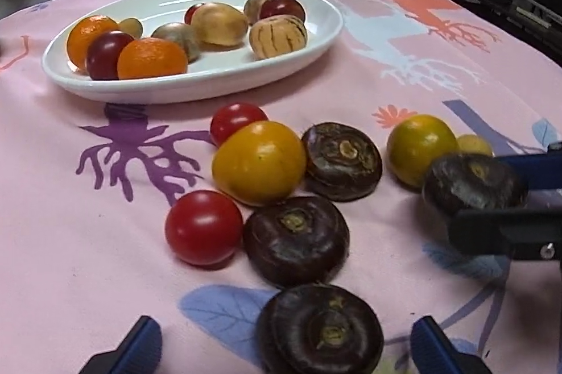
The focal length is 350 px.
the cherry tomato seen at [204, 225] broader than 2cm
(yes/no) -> Yes
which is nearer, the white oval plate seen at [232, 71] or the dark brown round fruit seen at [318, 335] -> dark brown round fruit
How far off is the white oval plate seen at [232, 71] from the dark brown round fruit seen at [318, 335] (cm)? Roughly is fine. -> 14
